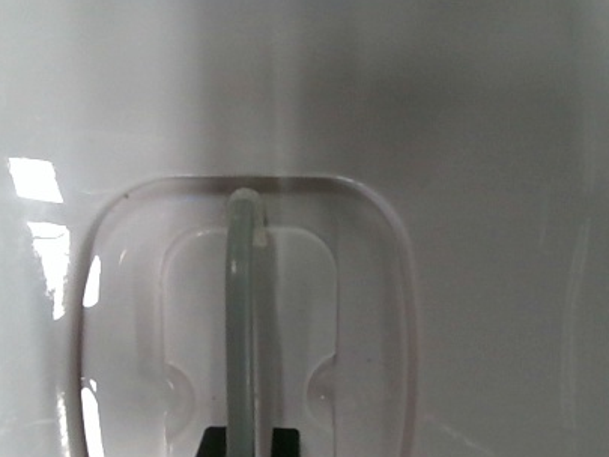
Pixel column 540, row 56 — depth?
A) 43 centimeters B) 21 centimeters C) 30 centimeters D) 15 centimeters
B) 21 centimeters

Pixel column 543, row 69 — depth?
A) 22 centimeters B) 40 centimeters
A) 22 centimeters

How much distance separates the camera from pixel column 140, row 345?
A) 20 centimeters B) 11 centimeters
A) 20 centimeters

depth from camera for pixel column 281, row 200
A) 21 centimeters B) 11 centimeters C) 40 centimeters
A) 21 centimeters

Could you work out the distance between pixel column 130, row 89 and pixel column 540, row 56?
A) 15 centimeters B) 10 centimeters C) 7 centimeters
A) 15 centimeters

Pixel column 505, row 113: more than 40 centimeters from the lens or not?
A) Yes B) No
B) No

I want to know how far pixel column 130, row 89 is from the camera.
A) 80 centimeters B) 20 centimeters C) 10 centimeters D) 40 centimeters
B) 20 centimeters

